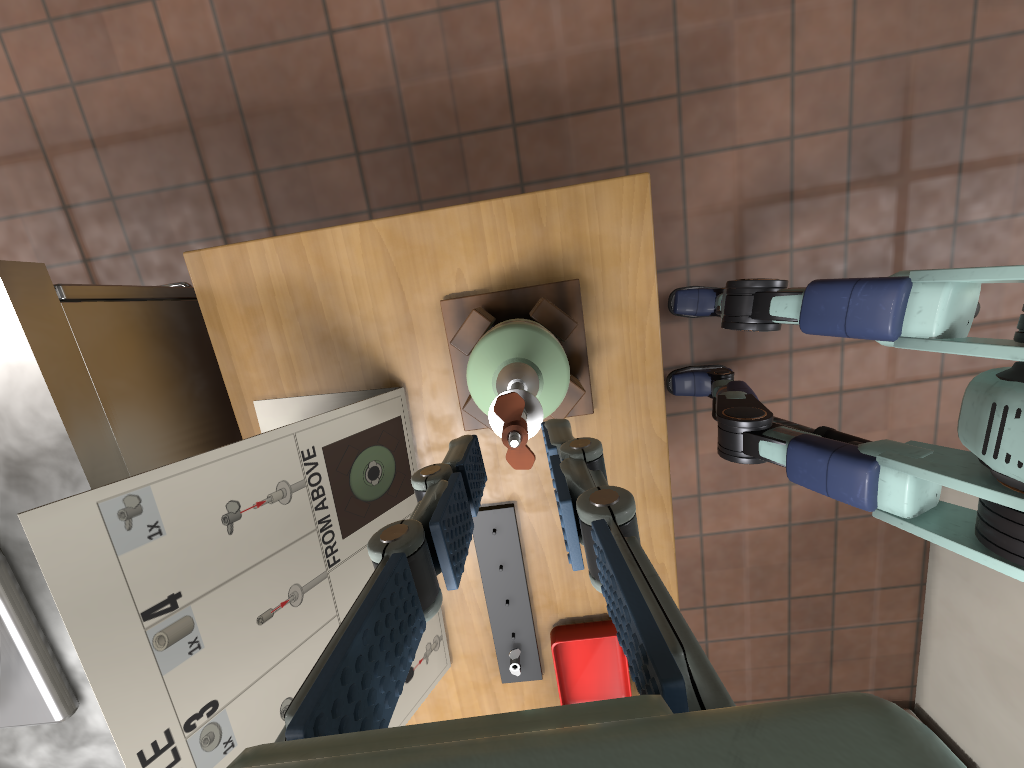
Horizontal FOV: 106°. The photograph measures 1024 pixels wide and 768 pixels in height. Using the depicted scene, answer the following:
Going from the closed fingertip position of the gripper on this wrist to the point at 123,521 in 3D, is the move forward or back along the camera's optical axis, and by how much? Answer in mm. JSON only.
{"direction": "forward", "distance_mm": 97}

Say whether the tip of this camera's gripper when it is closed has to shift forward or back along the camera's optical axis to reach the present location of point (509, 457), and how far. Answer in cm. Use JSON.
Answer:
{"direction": "forward", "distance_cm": 4.9}

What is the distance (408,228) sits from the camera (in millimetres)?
435

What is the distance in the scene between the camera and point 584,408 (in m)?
0.46

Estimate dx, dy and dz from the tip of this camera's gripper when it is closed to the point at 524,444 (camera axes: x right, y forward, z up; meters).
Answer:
(0.006, 0.037, 0.005)

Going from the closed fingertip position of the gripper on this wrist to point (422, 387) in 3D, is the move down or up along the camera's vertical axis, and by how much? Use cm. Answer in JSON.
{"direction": "up", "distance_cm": 3.3}

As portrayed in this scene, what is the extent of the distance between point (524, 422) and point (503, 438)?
0.64 inches

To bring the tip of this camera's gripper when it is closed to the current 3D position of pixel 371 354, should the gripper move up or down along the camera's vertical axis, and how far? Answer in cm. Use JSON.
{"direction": "up", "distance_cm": 7.3}

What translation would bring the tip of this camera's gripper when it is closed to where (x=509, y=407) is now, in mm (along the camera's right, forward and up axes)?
(-2, 40, 25)

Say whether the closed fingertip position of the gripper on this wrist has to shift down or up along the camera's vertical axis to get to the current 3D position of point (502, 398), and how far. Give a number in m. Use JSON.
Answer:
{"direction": "up", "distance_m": 0.029}

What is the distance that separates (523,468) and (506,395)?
1.68 inches

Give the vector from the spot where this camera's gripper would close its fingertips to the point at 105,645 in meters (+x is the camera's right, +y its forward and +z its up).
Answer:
(-0.271, 0.092, -0.137)

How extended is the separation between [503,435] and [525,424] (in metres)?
0.01

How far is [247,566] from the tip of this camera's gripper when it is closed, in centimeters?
30.3

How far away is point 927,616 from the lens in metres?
1.39

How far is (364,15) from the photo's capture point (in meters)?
1.04

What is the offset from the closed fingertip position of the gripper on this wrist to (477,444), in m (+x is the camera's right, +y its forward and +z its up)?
(-0.016, 0.015, 0.009)

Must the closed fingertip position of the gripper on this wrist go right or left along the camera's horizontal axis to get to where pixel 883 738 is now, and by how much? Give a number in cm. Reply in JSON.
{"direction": "right", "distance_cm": 3.0}

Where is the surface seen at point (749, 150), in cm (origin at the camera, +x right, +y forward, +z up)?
(66.6, 108.4, 65.5)

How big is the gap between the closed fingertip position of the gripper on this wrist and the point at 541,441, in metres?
0.33
